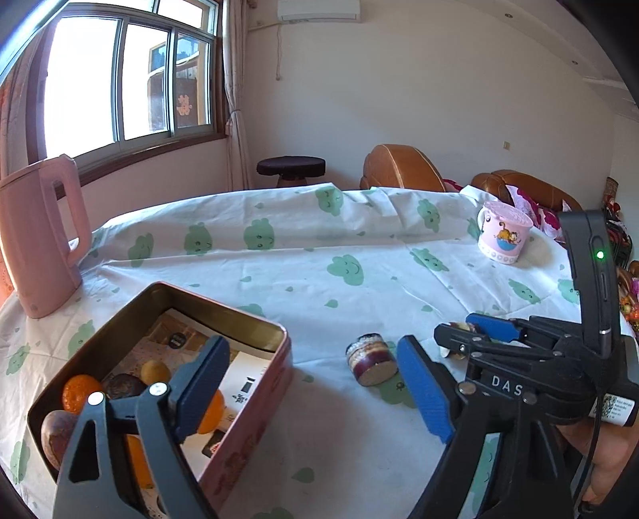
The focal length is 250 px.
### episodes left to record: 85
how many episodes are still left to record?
There are 85 episodes left to record.

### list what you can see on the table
pink pitcher, tray of fruit, pink mug, small striped cylinder, grippers

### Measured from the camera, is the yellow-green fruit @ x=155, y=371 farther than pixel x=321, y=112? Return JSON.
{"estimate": false}

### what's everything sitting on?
a table with a white and green patterned cloth

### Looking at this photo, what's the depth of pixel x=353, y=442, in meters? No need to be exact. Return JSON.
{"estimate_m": 0.13}

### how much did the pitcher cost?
Can't tell the pitcher's price from a photo.

